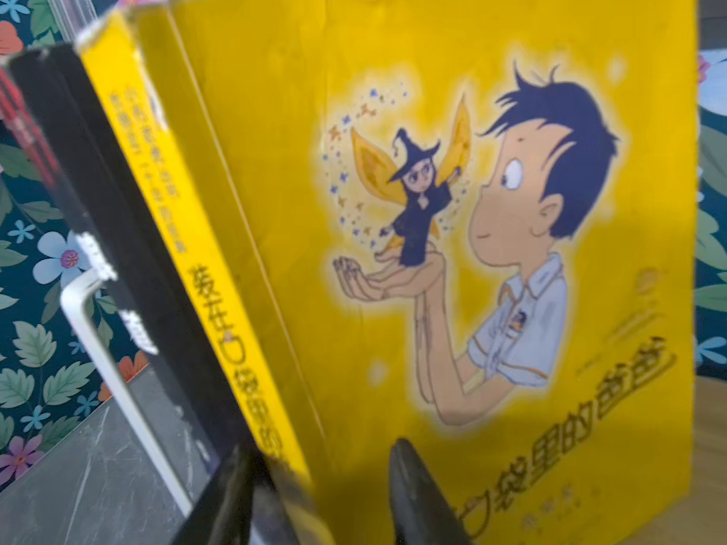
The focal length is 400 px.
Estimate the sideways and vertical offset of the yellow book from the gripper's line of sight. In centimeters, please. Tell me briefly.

The move is 2.2 cm right and 6.6 cm up.

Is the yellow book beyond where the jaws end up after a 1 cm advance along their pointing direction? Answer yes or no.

yes

